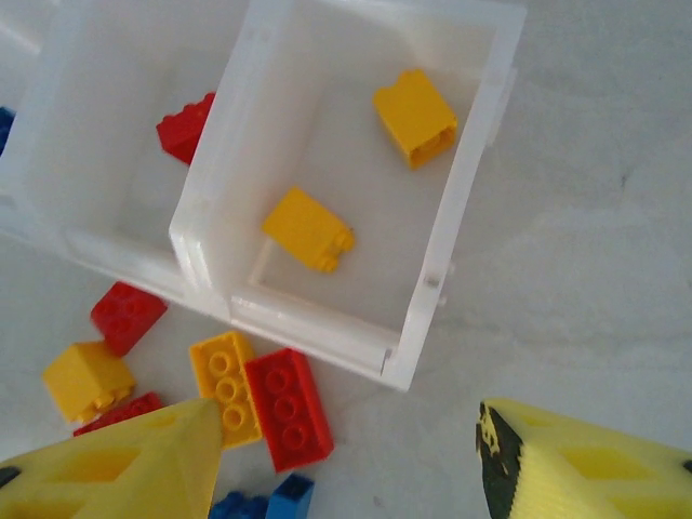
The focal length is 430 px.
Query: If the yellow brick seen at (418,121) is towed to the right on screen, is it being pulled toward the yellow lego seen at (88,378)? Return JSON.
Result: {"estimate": "no"}
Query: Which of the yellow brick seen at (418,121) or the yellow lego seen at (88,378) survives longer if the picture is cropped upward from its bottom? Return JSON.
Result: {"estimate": "the yellow brick"}
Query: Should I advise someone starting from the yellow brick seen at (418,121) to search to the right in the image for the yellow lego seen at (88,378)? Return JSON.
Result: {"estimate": "no"}
